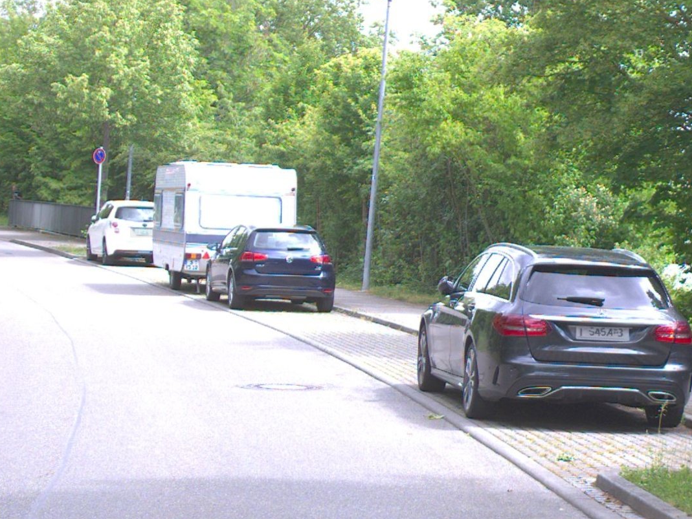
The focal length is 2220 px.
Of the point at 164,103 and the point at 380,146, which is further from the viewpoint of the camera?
the point at 164,103

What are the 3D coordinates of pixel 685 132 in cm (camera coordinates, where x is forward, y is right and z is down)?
(2645, 405, -151)

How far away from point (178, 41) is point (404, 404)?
42.0 m

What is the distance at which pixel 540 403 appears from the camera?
707 inches

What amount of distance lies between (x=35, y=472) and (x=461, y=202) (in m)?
29.4

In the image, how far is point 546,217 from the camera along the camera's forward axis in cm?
3703

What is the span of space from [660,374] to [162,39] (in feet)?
149

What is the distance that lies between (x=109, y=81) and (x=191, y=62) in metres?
2.64

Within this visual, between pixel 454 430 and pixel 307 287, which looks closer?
pixel 454 430

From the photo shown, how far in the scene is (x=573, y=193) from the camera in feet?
119

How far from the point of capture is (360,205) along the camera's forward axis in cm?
5133

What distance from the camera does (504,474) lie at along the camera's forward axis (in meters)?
14.6

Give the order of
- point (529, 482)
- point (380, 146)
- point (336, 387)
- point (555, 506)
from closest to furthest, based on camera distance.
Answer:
point (555, 506), point (529, 482), point (336, 387), point (380, 146)

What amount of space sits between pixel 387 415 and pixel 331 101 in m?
39.4

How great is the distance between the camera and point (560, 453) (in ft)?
51.4

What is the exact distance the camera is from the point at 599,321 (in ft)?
57.0

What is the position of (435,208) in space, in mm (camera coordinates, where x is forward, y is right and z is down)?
(44466, 1796, -1014)

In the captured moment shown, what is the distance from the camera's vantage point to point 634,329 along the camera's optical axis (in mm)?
17448

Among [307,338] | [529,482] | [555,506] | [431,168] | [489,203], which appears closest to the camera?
[555,506]

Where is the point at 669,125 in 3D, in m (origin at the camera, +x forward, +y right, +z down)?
(27.26, 3.98, -1.64)

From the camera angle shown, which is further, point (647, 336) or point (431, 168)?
point (431, 168)

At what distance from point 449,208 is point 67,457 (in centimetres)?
2926

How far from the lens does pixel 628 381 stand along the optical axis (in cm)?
1728
